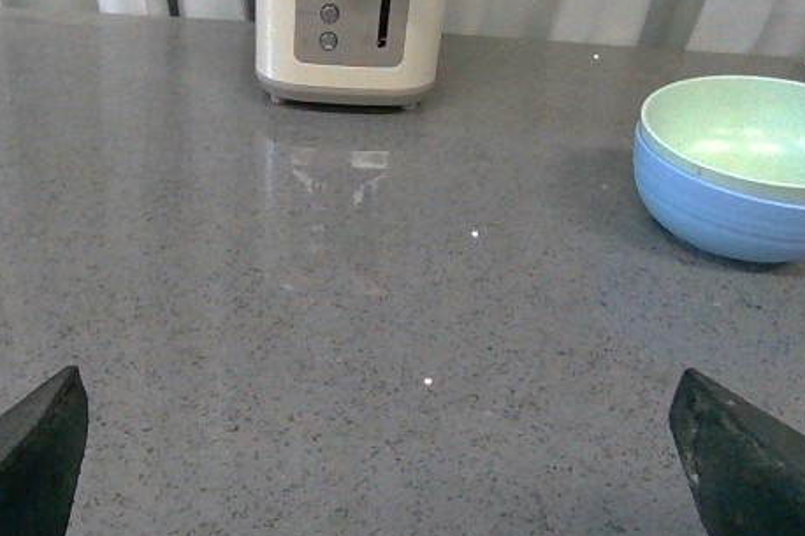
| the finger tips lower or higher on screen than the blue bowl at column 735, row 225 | Lower |
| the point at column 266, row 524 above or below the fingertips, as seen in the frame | Below |
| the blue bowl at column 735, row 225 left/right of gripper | Right |
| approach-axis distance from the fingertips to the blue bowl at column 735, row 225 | 24.9 cm |
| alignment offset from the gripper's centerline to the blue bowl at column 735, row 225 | Right: 22.0 cm, down: 10.7 cm |
